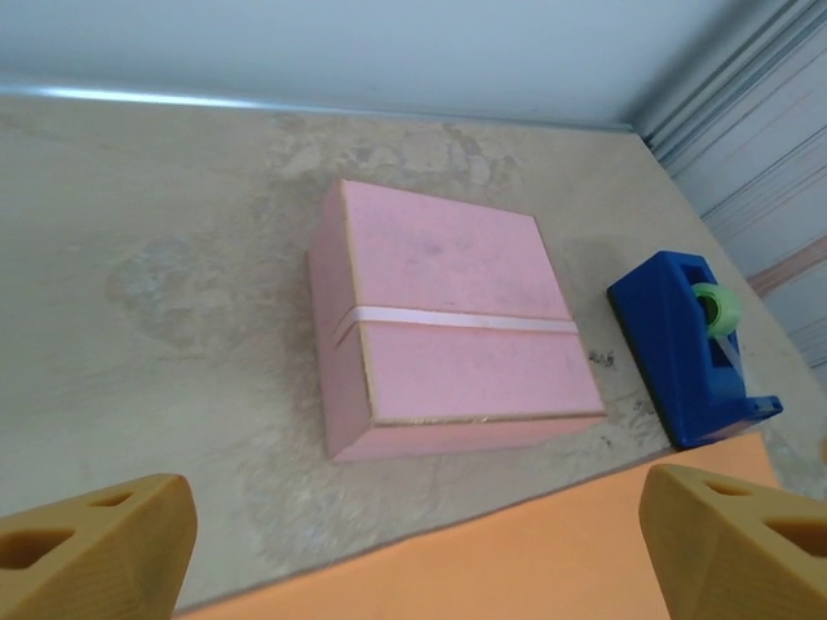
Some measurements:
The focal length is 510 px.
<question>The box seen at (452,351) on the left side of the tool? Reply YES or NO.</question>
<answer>NO</answer>
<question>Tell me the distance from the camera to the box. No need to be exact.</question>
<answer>26 cm</answer>
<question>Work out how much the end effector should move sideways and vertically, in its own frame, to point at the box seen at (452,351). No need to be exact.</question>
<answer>right 2 cm, down 6 cm</answer>
